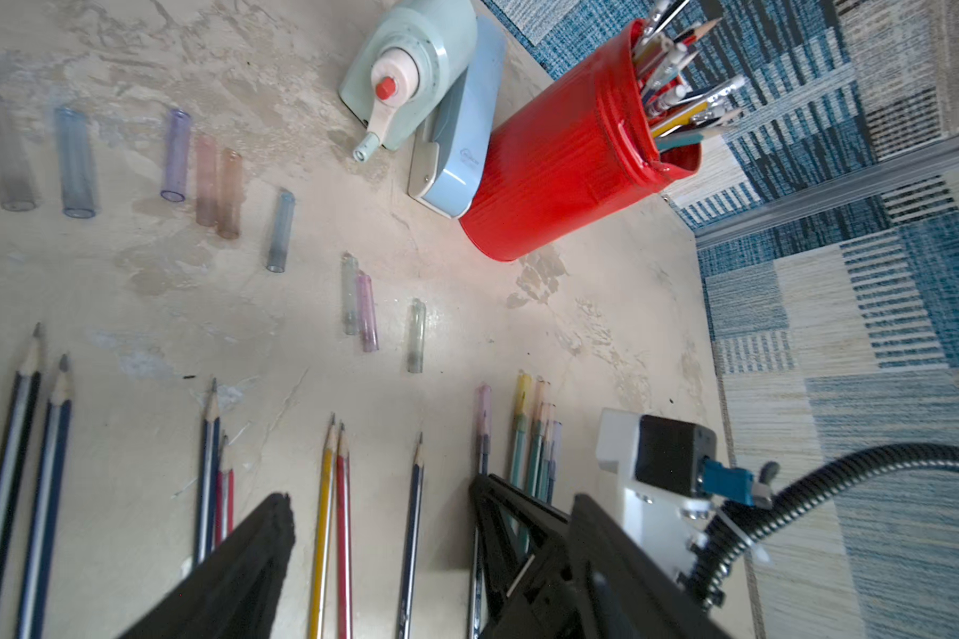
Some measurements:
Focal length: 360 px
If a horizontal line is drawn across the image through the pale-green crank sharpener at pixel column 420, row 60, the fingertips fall below it.
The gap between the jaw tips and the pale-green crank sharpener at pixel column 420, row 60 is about 8.7 inches.
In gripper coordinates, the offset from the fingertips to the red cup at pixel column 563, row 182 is 3.6 inches to the right, 2.0 inches up and 7.7 inches forward.
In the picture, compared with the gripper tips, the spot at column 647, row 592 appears lower.
